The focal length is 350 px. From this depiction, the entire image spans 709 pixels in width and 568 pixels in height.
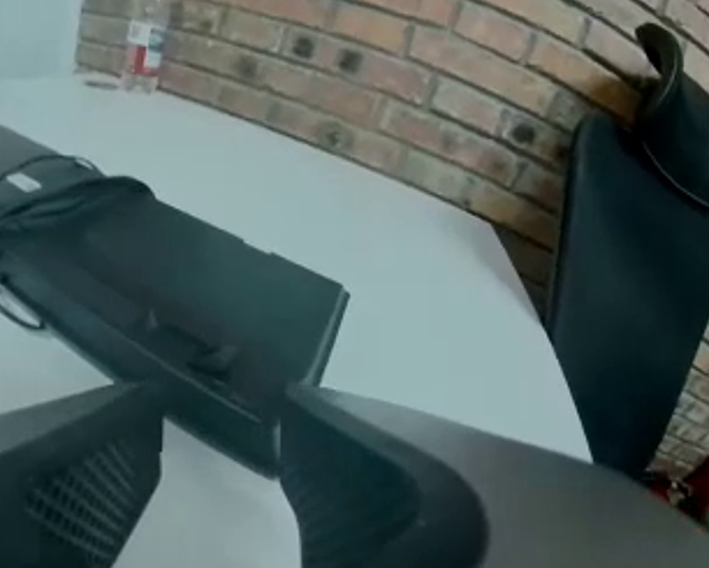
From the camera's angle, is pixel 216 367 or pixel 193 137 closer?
pixel 216 367

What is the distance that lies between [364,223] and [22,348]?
0.327 m

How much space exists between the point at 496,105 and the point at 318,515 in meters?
0.563

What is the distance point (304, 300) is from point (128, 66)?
53.8 centimetres

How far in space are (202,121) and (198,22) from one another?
205mm

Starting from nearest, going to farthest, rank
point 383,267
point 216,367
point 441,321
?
point 216,367 → point 441,321 → point 383,267

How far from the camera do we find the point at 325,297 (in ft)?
0.655

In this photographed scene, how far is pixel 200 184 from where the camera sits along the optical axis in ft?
0.982

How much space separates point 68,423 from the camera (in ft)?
0.211

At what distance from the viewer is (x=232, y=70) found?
497 millimetres

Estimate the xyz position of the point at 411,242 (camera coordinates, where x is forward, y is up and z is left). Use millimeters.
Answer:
(392, 44, -61)

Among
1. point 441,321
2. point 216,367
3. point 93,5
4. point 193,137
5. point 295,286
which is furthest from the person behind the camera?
point 93,5

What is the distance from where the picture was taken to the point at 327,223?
1.131ft

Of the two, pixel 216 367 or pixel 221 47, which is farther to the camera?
pixel 221 47

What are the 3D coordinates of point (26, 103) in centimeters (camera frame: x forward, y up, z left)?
(27.9, 22.9, 41.0)

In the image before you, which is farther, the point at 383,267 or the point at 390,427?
the point at 383,267

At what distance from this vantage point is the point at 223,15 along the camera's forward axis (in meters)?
0.448

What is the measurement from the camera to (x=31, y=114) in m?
0.264

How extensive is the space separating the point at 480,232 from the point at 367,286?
0.303m

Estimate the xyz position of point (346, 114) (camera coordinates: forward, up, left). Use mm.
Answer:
(527, 264, 1)

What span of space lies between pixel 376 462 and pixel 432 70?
0.546m

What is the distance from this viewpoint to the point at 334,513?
3.81 inches

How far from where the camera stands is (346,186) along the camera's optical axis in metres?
0.452
